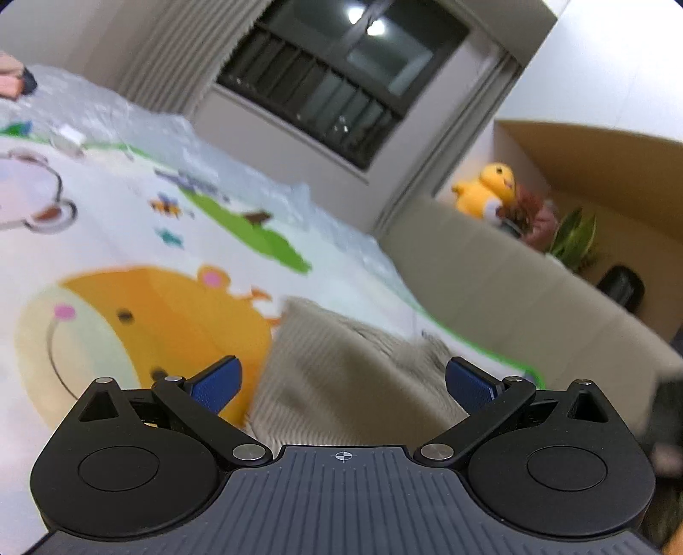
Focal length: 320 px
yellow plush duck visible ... yes
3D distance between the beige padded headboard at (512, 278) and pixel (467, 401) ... 726mm
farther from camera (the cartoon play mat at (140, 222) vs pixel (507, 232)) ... pixel (507, 232)
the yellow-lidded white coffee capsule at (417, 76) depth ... not in view
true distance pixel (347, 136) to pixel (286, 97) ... 527mm
